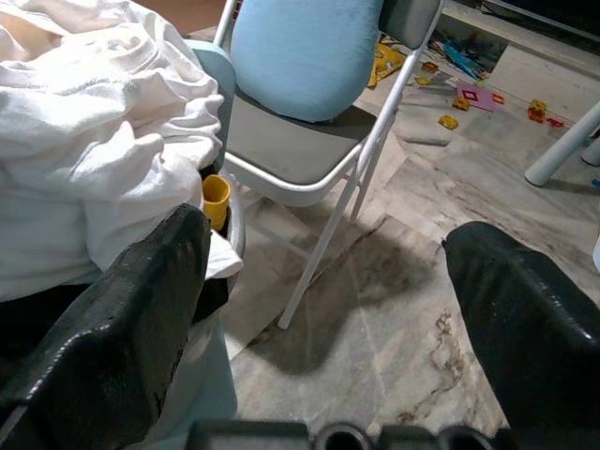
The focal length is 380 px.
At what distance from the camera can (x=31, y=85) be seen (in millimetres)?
213

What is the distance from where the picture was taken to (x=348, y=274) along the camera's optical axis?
3.363 ft

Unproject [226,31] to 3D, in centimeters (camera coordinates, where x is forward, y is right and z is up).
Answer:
(82.0, -15.9, 41.1)

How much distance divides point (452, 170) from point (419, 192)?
217 mm

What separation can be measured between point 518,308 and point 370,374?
0.863 meters

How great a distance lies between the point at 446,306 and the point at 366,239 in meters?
0.281

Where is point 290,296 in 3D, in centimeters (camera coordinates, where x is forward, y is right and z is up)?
(94.9, -2.5, -18.6)

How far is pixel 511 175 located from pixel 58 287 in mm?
1572

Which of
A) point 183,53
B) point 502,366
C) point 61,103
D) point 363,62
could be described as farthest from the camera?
point 363,62

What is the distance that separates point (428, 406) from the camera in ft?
2.750

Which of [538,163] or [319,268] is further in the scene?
[538,163]

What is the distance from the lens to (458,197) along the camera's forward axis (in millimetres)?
1320

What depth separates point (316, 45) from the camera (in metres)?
0.690

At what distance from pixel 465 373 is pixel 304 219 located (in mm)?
568

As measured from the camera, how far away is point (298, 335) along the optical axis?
0.893 meters

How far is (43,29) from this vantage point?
280 millimetres

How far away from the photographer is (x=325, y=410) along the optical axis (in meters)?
0.798

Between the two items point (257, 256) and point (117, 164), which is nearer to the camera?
point (117, 164)

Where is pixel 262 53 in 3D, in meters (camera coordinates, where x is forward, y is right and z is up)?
(0.725, -0.073, 0.320)

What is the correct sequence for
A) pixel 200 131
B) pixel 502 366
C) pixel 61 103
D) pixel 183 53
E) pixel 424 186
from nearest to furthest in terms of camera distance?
pixel 502 366 < pixel 61 103 < pixel 200 131 < pixel 183 53 < pixel 424 186

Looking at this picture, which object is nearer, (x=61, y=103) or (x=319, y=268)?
(x=61, y=103)

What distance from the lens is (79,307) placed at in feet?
0.207

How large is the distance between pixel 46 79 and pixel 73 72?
22mm
